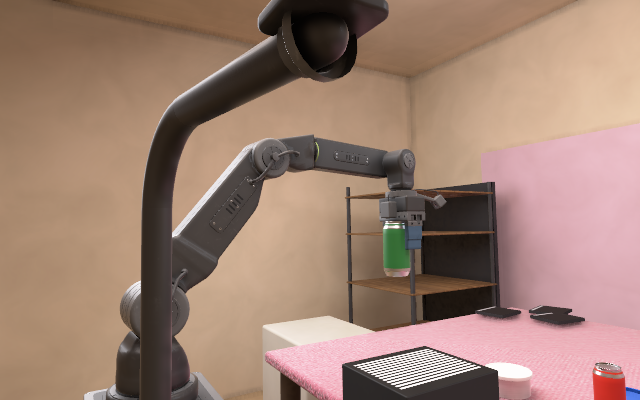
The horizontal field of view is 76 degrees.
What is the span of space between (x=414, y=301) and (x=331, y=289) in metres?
1.07

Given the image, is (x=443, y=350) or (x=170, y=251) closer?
(x=170, y=251)

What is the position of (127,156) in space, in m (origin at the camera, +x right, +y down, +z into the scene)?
(-1.224, -0.277, 2.617)

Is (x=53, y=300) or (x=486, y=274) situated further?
(x=486, y=274)

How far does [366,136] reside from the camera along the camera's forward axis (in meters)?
3.58

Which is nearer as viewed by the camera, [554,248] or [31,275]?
[31,275]

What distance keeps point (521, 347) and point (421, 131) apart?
8.418 feet

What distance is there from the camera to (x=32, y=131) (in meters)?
2.37

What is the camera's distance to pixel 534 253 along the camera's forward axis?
2.73 m

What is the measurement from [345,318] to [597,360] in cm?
221.8

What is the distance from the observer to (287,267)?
312.6cm

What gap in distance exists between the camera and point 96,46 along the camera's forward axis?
2.57 m

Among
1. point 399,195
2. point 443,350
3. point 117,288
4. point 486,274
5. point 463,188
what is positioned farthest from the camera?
point 463,188

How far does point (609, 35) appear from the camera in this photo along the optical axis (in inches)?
94.67

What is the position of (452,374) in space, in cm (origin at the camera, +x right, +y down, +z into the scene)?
(27.9, 36.7, 86.5)

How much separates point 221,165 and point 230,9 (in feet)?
3.35

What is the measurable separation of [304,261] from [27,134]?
1.97 m

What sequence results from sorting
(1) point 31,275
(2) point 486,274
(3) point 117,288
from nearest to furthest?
1. (1) point 31,275
2. (3) point 117,288
3. (2) point 486,274

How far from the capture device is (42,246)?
7.753 feet

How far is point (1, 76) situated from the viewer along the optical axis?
7.602 feet

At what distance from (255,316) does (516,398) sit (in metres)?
2.21

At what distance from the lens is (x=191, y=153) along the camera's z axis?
2.82m

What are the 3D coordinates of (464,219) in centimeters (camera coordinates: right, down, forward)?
(103.0, 13.9, 293.3)
